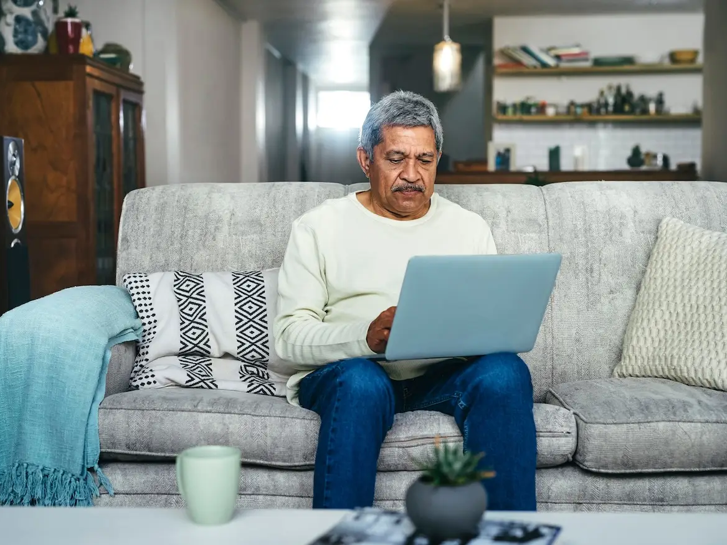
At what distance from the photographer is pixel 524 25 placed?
734cm

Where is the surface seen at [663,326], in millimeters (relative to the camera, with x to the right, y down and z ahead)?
(714, 129, 1968)

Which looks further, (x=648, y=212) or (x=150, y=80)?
(x=150, y=80)

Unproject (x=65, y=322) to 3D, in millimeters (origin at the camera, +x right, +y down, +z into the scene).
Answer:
(-626, 105, 1740)

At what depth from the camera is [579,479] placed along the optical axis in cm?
170

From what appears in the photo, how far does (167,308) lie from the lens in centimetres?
198

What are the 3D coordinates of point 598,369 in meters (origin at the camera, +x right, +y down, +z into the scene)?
(0.60, 0.24, 2.09)

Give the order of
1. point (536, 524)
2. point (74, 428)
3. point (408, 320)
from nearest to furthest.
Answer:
point (536, 524), point (408, 320), point (74, 428)

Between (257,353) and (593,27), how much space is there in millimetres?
6276

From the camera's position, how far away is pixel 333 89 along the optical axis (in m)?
11.0

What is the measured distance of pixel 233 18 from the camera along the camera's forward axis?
24.2 feet

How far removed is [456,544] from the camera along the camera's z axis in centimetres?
88

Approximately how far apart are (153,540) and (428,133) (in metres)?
1.15

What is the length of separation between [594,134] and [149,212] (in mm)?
5970

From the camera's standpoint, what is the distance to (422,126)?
1.84m

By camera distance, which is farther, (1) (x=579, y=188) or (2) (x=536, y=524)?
(1) (x=579, y=188)

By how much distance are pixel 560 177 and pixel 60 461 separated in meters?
4.51

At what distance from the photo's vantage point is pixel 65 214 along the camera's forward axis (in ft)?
12.6

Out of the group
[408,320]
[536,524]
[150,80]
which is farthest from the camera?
[150,80]

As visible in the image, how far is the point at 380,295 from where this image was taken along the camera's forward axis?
1.82 meters

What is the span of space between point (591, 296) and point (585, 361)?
0.17m

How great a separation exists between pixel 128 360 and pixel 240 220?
0.48 m
